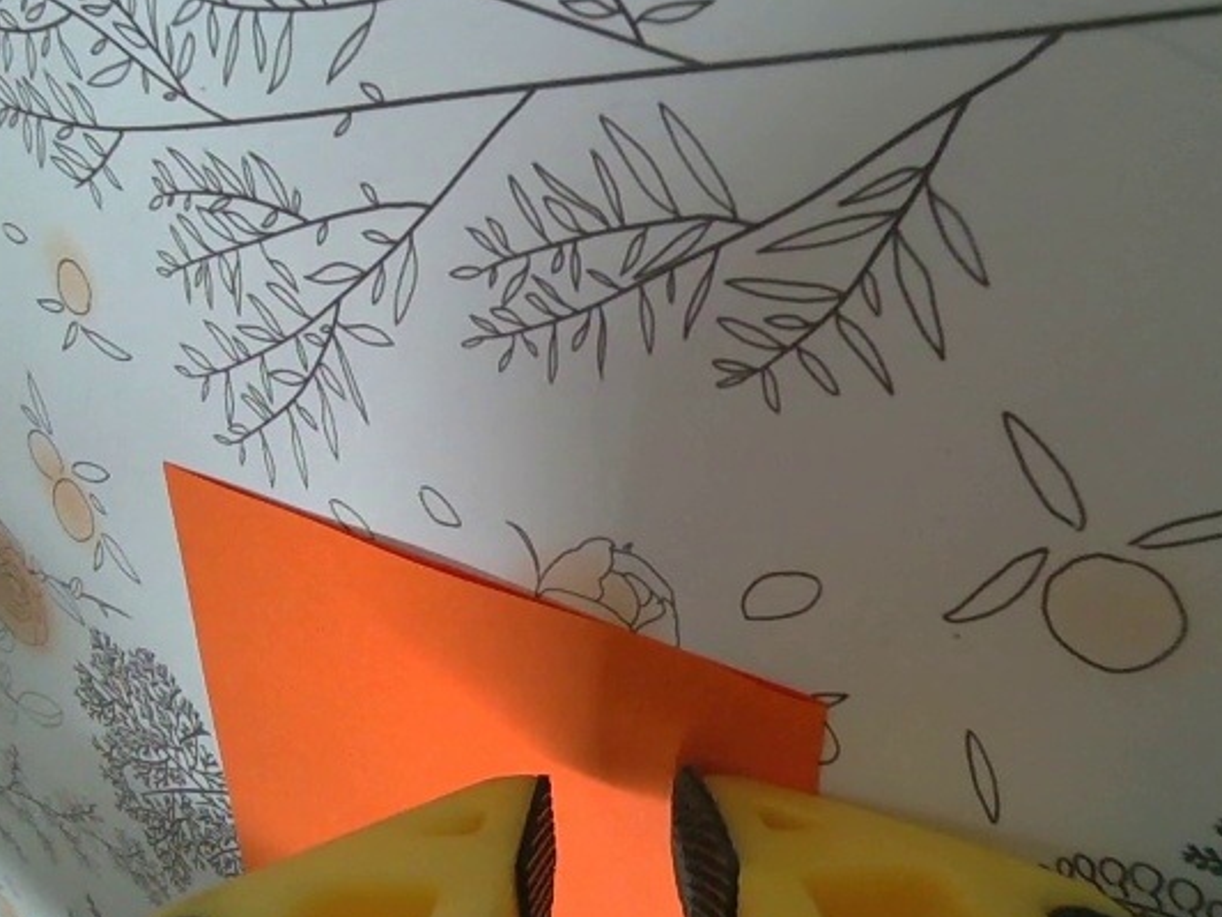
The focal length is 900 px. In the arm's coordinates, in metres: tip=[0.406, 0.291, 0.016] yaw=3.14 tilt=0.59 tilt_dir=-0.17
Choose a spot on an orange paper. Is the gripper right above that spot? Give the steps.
Orange paper: pixel (382, 679)
Going straight down, the gripper lands at: (642, 795)
Offset right in the image: about -0.039 m
Offset up in the image: about 0.002 m
Image right, in the arm's axes = (cos(yaw), sin(yaw)) = (cos(3.14), sin(3.14)) = (-1.000, 0.002)
Image up, in the arm's axes = (-sin(yaw), cos(yaw)) = (-0.002, -1.000)
Move = offset right * image right + offset up * image up = -0.039 * (-1.000, 0.002) + 0.002 * (-0.002, -1.000) = (0.039, -0.002) m
Target = tip + move = (0.406, 0.291) + (0.039, -0.002) = (0.445, 0.289) m
Length of the move = sqrt(0.039^2 + (-0.002)^2) = 0.039 m
Lined up (within 0.02 m)? 0.039 >= 0.02, so no
